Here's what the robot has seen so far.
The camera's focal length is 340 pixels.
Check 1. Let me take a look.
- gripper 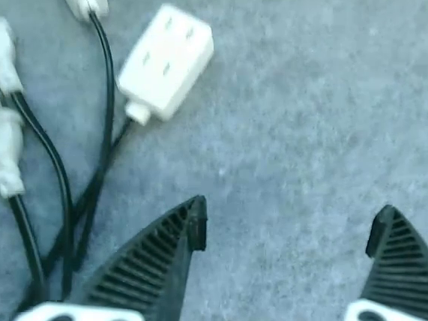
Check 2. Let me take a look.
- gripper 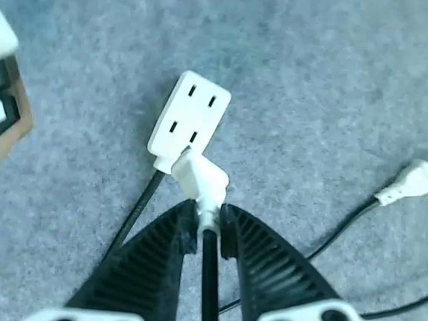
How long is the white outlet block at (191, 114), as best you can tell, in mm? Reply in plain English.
55 mm, roughly.
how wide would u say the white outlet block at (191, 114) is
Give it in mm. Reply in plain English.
29 mm, roughly.
